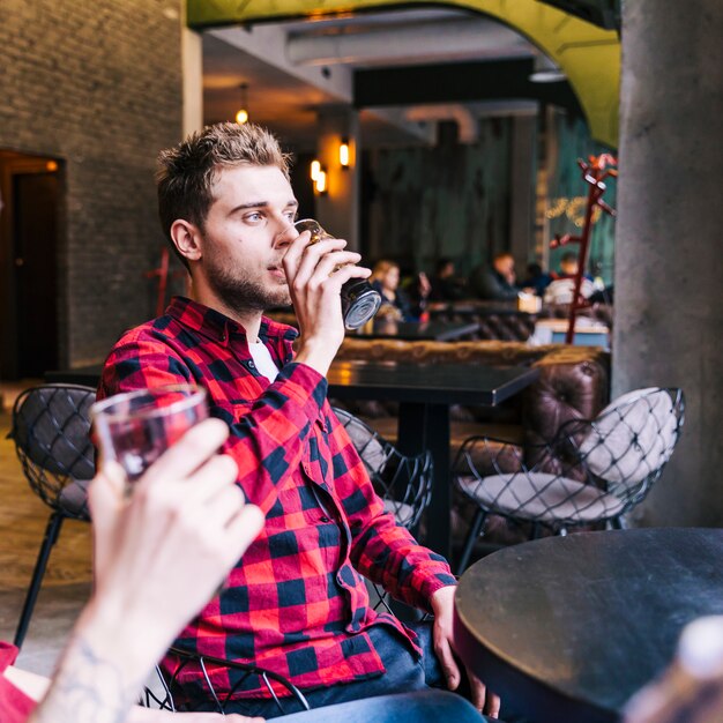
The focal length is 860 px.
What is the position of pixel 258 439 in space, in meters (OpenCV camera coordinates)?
(-0.12, 0.09, 0.99)

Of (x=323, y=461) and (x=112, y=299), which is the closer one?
(x=323, y=461)

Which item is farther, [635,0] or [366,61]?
[366,61]

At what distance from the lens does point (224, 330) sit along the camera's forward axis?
4.46 feet

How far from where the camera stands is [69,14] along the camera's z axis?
7.02 meters

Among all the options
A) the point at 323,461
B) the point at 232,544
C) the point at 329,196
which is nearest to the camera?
the point at 232,544

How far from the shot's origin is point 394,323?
18.9 feet

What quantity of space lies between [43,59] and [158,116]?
5.24 feet

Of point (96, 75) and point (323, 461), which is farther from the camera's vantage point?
point (96, 75)

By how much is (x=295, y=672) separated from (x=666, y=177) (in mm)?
2497

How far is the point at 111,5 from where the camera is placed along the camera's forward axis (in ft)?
24.6

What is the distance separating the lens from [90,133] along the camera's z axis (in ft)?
24.3

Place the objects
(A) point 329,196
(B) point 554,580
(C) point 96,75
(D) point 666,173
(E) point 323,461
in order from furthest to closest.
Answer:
(A) point 329,196 → (C) point 96,75 → (D) point 666,173 → (E) point 323,461 → (B) point 554,580

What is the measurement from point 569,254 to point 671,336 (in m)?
6.13

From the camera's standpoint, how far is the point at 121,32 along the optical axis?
7.64 m

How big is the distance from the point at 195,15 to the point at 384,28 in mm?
2437

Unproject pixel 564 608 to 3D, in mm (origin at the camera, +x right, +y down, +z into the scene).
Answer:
(223, 272, 948)

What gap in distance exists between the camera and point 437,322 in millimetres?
6152

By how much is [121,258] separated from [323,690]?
23.8ft

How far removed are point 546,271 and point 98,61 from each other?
921cm

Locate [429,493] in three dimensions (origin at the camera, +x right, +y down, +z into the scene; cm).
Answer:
(19, 38, 245)

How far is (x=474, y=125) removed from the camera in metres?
14.1

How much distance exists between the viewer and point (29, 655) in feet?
8.39
